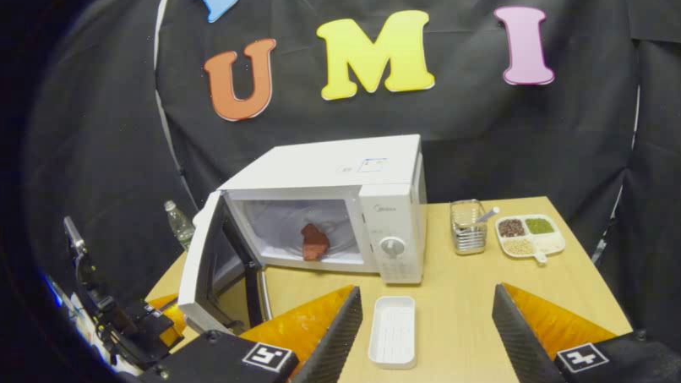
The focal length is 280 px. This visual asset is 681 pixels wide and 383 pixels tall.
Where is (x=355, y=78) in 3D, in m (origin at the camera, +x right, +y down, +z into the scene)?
(0.028, -0.412, 0.810)

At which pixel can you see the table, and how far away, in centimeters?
(459, 381), 28.5 centimeters

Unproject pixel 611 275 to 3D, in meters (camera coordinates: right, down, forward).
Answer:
(1.140, 0.458, 0.680)

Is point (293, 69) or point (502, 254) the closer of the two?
point (502, 254)

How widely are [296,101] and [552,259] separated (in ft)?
3.01

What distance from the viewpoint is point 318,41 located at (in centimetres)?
77.1

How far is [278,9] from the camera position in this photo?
0.73 meters

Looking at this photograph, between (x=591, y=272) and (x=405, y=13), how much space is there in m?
0.94

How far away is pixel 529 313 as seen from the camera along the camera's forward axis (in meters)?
0.09

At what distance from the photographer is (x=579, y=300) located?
0.32 meters

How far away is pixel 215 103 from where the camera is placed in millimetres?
952

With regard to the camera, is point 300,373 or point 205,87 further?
point 205,87

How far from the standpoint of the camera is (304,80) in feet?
2.75

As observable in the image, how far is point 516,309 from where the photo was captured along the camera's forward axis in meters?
0.09

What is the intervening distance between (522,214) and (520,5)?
0.74 m

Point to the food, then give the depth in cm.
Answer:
[313, 242], 64.1 cm

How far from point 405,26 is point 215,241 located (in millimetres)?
824

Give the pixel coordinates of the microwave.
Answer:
[349, 212]

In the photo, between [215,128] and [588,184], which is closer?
[588,184]

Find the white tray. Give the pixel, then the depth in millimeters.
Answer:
[393,331], 410 millimeters

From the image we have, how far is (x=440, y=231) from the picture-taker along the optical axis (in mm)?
658
